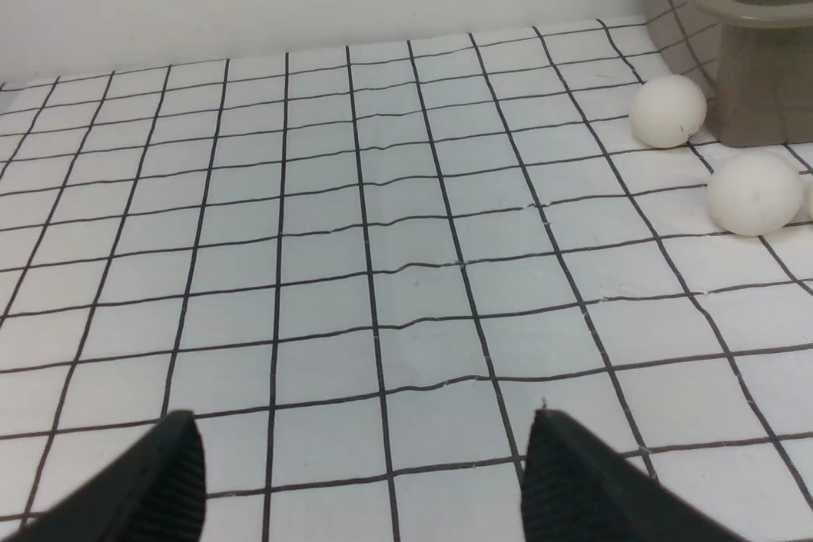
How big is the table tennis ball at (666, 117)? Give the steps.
True span ≈ 4.0 cm
Endpoints: (661, 147), (675, 75)
Apparent span = √((675 - 661)² + (147 - 75)²) = 73 px
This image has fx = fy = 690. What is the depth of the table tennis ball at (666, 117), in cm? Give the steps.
Distance from the camera = focal length × true span / apparent span = 690 × 4.0 / 73 = 37.8 cm
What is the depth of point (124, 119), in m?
0.514
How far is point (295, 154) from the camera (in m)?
0.450
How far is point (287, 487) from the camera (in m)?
0.270
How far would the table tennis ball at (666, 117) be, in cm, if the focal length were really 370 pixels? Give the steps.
Distance from the camera = focal length × true span / apparent span = 370 × 4.0 / 73 = 20.3 cm
